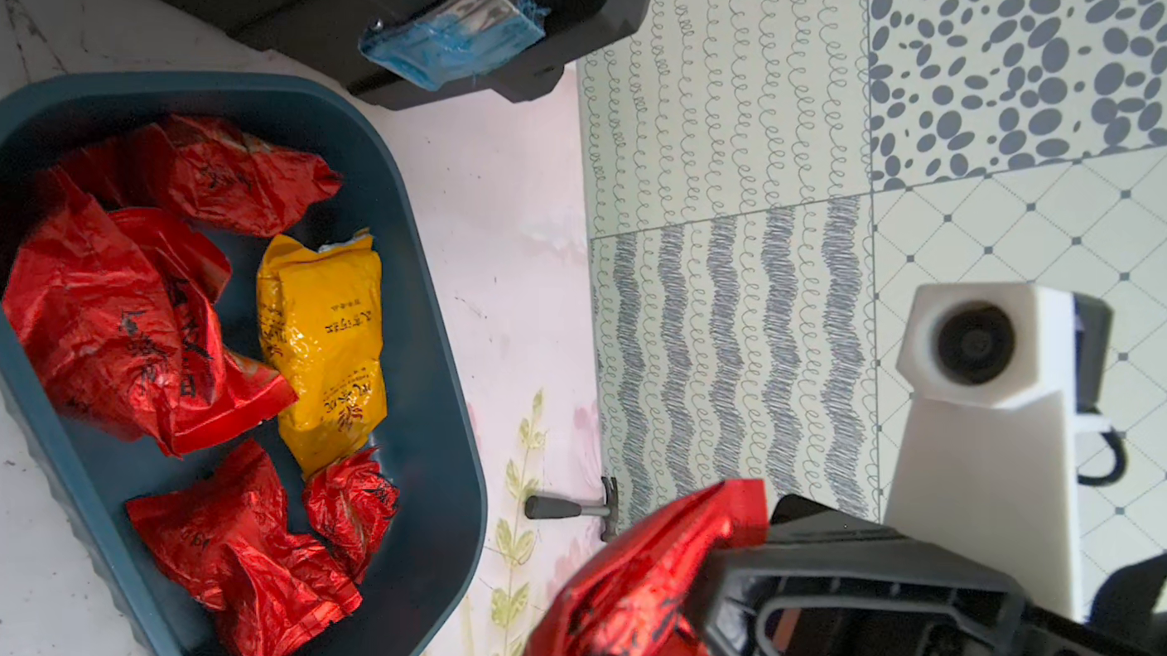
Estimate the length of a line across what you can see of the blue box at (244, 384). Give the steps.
Real size ≈ 16.5 cm
Opposite edges: (57, 487), (432, 282)
Size in pixels = √((432 - 57)² + (487 - 282)²) = 427 px
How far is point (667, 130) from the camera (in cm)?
61.2
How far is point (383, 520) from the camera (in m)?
0.308
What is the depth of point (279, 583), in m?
0.238
